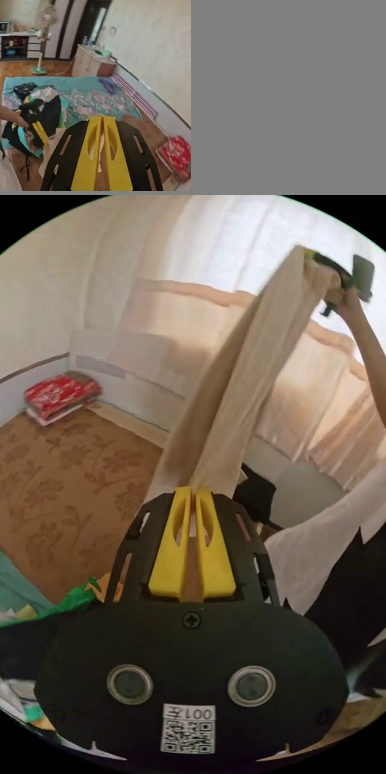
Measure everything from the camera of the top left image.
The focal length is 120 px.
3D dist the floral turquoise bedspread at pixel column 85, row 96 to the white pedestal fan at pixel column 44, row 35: 2.28m.
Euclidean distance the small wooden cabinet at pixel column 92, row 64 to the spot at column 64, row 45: 2.02m.
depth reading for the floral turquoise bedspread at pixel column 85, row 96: 2.01m.
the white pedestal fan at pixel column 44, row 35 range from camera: 3.02m.
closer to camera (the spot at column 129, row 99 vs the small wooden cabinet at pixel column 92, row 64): The spot at column 129, row 99.
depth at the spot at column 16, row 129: 0.96m.
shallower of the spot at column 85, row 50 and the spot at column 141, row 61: The spot at column 141, row 61.
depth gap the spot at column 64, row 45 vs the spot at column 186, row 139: 2.75m.
